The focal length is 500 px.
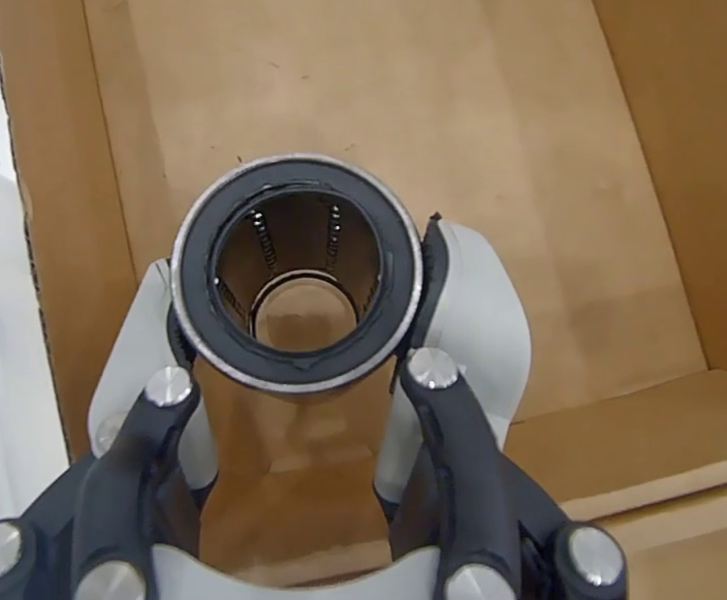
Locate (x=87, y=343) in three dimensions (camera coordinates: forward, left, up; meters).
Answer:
(0.139, 0.082, -0.013)

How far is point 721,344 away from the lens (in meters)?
0.180

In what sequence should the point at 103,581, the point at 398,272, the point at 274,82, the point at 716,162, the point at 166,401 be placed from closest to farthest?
the point at 103,581
the point at 166,401
the point at 398,272
the point at 716,162
the point at 274,82

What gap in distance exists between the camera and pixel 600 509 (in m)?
0.124

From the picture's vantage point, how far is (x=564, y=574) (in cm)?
7.1

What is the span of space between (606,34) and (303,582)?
0.215m

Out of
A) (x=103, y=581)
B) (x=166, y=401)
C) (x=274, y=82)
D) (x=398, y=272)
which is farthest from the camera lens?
(x=274, y=82)

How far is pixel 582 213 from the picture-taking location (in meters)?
0.190

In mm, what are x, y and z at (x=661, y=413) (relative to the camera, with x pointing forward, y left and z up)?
(163, -93, -36)

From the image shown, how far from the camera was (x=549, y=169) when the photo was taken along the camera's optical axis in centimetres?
19.0

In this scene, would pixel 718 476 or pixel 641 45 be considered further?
pixel 641 45

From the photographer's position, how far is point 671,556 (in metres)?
0.190

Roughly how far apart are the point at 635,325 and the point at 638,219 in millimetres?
40

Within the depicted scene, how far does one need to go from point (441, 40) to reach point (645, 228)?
0.350 feet

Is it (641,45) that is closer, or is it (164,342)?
(164,342)

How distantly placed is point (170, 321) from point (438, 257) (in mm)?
60

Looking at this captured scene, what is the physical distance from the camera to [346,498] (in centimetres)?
15.3

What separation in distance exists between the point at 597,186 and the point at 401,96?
8.3 cm

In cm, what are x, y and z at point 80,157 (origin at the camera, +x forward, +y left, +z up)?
(15.8, 9.9, 4.9)

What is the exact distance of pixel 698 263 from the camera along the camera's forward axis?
180mm

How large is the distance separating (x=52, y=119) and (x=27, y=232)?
0.153 feet

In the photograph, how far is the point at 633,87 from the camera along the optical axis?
185 millimetres
